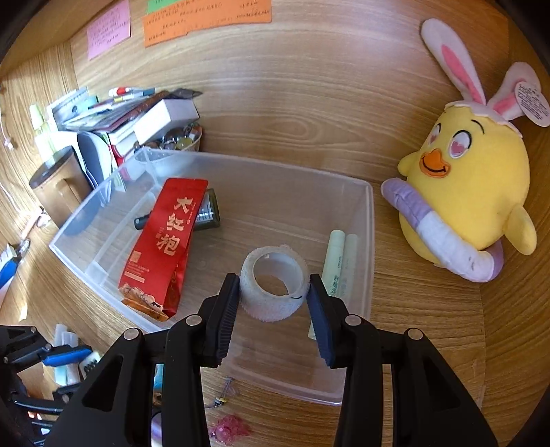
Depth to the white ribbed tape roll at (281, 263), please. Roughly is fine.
12 centimetres

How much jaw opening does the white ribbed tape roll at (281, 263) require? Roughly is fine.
4 centimetres

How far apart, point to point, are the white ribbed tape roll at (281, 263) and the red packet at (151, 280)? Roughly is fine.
11 centimetres

